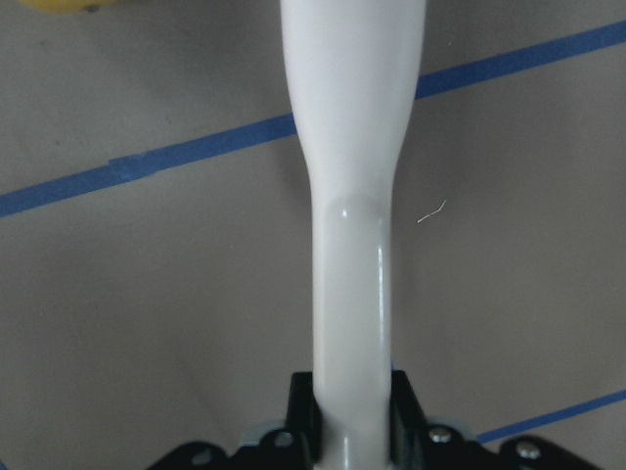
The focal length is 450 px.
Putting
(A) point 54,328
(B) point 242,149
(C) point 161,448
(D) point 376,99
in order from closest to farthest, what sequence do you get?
(D) point 376,99 < (B) point 242,149 < (A) point 54,328 < (C) point 161,448

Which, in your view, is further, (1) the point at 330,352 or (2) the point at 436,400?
(2) the point at 436,400

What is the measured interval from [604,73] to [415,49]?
0.501 ft

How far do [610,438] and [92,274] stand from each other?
367mm

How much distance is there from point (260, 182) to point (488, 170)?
11.7cm

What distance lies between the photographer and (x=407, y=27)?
12.0 cm

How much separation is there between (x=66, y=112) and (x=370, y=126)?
0.144 m

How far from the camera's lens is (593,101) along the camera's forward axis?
0.742 feet

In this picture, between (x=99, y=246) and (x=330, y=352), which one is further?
(x=99, y=246)

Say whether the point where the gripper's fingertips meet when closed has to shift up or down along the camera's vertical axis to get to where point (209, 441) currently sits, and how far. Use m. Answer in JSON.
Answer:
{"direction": "down", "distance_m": 0.069}

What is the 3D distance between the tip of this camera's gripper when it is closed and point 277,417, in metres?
0.138

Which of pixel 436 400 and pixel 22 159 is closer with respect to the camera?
pixel 22 159

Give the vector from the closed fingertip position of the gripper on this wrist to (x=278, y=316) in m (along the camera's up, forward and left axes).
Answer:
(0.013, 0.091, 0.032)

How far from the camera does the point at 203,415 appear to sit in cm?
27.3

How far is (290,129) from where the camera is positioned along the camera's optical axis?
0.692ft

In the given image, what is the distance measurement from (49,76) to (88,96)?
0.016 m

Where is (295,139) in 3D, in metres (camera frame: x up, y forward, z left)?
(0.045, 0.213, 0.009)

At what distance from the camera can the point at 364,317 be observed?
12.6 cm

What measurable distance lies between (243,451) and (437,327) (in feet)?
0.598

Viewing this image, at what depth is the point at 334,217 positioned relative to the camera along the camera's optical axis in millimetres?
125

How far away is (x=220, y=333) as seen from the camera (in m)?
0.251

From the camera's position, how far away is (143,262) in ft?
0.747

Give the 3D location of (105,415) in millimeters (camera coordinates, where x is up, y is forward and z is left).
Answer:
(-104, 263, 121)

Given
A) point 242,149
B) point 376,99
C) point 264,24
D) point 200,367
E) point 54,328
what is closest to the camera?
point 376,99

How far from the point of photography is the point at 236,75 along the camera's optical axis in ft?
0.650

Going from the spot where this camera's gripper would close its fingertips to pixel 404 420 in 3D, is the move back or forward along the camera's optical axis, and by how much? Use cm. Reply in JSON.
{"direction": "back", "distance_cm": 3.5}

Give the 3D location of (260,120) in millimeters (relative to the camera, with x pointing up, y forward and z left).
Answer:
(53, 207, 24)
